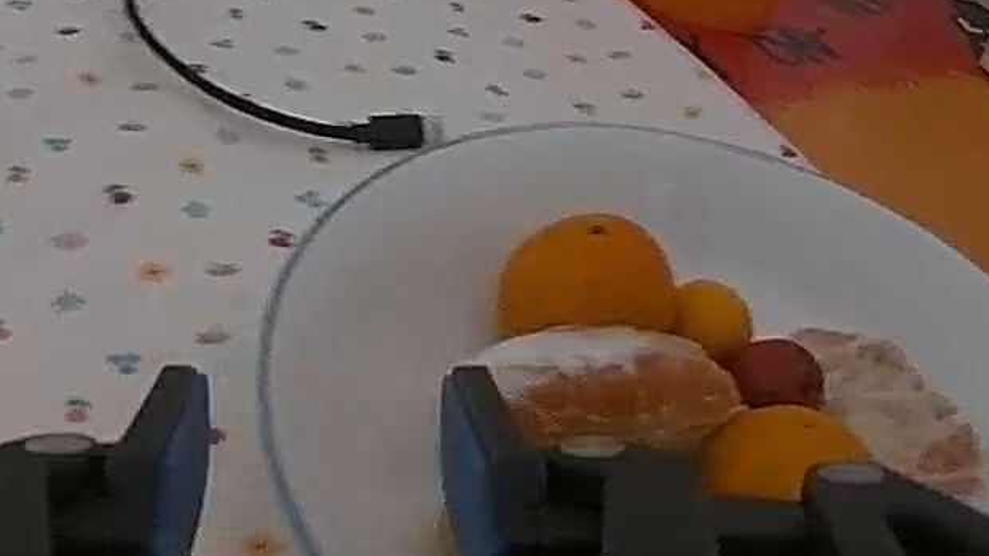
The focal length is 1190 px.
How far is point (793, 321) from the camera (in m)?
0.299
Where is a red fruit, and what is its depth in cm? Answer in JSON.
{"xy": [774, 368], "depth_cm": 26.4}
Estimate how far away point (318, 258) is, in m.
0.255
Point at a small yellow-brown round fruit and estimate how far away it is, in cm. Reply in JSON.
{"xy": [712, 297], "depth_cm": 28.2}
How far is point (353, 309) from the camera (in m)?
0.255
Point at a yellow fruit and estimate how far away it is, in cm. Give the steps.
Location: (587, 268)
Opposite edges: (500, 277), (671, 272)
Size in pixels = √((671 − 500)² + (277 − 272)²) = 171 px
Physical size ≈ 4.1 cm
Distance from the camera = focal length × physical size ÷ size in pixels = 1190 × 4.1 ÷ 171 = 28.5 cm
